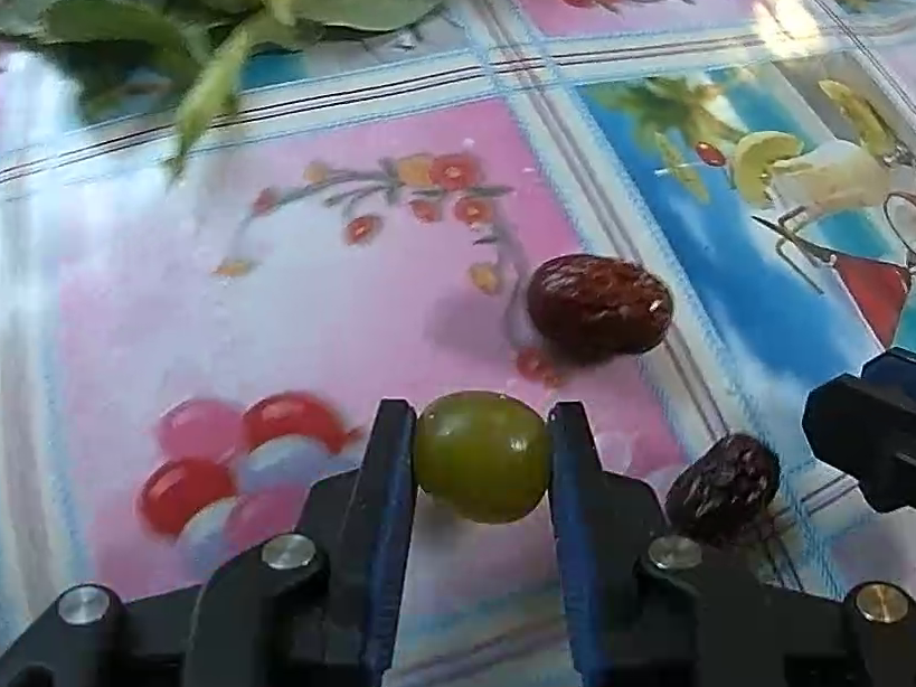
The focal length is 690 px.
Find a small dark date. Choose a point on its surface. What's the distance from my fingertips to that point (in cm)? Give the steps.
Where the fingertips would meet: at (480, 422), depth ≈ 13.1 cm
Small dark date: at (597, 307), depth ≈ 13.5 cm
Forward = object depth - fingertip depth = 13.5 - 13.1 = 0.4 cm
Right of the fingertips ≈ 2.3 cm
Down from the fingertips ≈ -2.2 cm
Total distance = √(forward² + right² + down²) = √(0.4² + 2.3² + (-2.2)²) = 3.2 cm
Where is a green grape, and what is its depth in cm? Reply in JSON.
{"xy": [479, 443], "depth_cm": 10.3}
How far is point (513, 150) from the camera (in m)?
0.174
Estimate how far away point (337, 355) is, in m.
0.137
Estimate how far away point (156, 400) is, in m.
0.125
